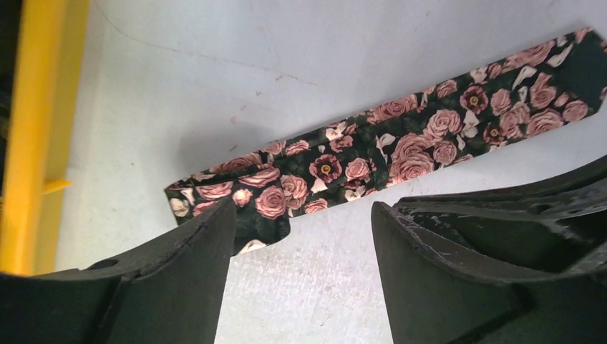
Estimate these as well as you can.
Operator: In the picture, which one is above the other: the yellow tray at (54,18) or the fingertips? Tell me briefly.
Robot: The yellow tray at (54,18) appears above the fingertips in the picture.
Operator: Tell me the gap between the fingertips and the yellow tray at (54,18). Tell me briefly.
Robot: approx 0.153 m
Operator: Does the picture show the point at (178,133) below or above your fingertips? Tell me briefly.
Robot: In the picture, the point at (178,133) is above the fingertips.
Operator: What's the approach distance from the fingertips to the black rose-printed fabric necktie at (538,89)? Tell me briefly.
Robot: Approx. 0.135 m.
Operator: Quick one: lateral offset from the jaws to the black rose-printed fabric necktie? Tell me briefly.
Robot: Looks like 0.199 m to the right.
